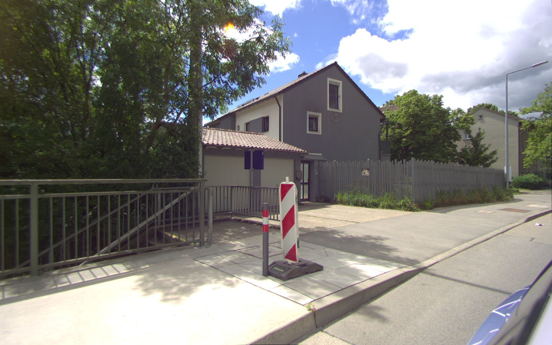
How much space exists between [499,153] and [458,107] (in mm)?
11983

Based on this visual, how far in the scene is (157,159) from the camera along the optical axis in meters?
7.24

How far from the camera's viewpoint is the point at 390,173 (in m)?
12.3

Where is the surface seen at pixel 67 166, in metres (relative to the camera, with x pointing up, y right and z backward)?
(0.08, -5.00, -6.98)

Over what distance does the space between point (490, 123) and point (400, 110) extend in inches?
643

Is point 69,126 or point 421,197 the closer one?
point 69,126

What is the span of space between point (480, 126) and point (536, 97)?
7719mm

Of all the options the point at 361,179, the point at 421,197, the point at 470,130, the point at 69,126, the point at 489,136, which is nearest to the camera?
the point at 69,126

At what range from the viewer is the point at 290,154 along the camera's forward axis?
1364cm

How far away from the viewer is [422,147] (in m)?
39.5

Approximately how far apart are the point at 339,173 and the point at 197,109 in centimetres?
793

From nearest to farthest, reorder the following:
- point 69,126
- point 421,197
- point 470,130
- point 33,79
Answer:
1. point 33,79
2. point 69,126
3. point 421,197
4. point 470,130

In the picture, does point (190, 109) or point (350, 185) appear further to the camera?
point (350, 185)

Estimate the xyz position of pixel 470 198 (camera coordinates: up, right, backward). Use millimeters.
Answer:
(-1423, 10011, -14426)

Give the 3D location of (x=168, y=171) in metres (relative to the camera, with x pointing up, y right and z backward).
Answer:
(-0.05, -2.71, -7.44)

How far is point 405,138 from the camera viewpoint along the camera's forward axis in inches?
1539

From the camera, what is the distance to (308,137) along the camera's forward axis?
59.7ft

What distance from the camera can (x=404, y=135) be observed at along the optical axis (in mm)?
42071

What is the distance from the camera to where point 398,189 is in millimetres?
12075

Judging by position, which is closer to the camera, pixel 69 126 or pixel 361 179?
pixel 69 126

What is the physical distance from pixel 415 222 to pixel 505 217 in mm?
4031

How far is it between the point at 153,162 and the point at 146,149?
0.39 meters

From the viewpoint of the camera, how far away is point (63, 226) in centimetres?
677
